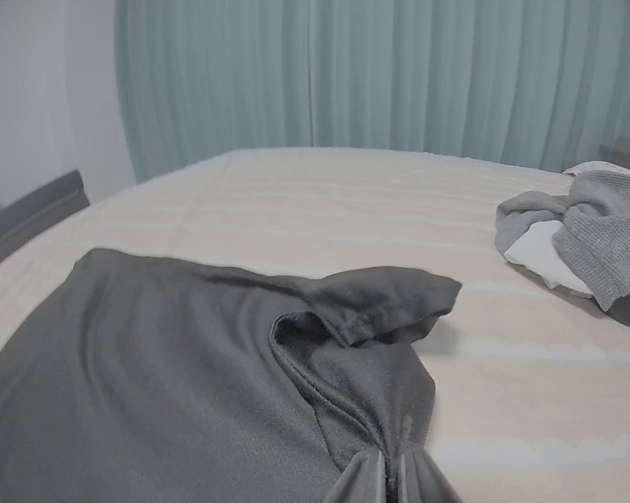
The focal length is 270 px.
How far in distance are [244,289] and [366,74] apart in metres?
1.39

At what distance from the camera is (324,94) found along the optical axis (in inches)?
53.50

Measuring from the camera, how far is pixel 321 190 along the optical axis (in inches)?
20.07

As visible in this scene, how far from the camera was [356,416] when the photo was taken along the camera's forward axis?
0.10 m

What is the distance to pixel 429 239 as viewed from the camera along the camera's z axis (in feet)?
0.96

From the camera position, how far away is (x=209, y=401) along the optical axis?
0.13 metres

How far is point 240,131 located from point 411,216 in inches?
61.38

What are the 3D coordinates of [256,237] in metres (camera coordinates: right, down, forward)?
(-0.072, -0.017, 0.340)

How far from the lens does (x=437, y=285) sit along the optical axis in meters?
0.15

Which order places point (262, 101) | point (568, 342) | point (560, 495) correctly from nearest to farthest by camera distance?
1. point (560, 495)
2. point (568, 342)
3. point (262, 101)

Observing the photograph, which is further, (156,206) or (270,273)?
(156,206)

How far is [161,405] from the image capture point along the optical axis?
130mm

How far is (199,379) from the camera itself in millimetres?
143

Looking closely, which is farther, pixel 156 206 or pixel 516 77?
pixel 516 77

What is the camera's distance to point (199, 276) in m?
0.24

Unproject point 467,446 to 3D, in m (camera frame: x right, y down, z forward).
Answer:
(0.071, 0.093, 0.094)

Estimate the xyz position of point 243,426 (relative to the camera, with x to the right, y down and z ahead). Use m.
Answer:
(-0.039, 0.082, 0.115)

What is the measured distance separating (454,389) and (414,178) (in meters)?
0.53

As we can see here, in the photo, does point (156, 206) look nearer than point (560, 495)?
No

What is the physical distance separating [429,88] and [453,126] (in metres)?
0.22

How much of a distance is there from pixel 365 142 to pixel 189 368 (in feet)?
4.68

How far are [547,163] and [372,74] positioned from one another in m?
0.98

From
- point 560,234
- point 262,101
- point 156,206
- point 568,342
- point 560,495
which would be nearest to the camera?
point 560,495
